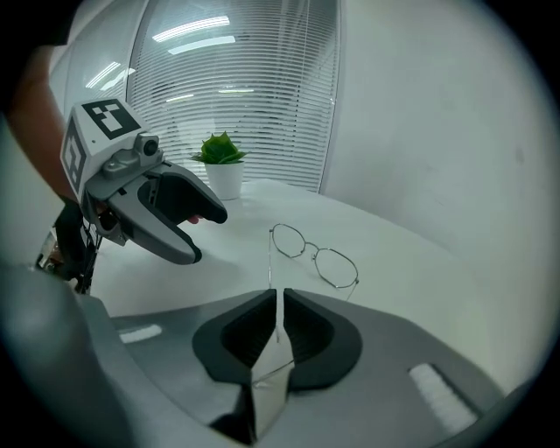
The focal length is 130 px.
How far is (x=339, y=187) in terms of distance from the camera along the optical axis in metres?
0.642

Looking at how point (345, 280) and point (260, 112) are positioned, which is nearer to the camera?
point (345, 280)

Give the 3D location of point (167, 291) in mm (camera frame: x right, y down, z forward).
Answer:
(-135, 82, 120)

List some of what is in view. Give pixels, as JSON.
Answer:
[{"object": "glasses", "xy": [289, 241]}]

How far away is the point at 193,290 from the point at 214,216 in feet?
0.315

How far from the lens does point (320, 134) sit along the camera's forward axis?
54.1 centimetres

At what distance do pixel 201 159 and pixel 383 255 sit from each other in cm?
44.3

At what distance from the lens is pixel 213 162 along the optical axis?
0.913 ft

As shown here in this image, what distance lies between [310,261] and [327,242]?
62 millimetres

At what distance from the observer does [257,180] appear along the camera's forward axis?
0.552 m

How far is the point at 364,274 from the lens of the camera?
0.172 metres

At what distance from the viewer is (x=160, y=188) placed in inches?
4.90

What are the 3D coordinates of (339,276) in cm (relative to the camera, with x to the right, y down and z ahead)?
(8.4, 7.4, 16.9)

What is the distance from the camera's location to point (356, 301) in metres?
0.136

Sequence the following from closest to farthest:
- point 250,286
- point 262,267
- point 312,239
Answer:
point 250,286, point 262,267, point 312,239

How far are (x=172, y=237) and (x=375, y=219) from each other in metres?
0.441

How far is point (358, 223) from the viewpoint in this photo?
0.305 meters

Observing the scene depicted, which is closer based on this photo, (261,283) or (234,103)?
(261,283)
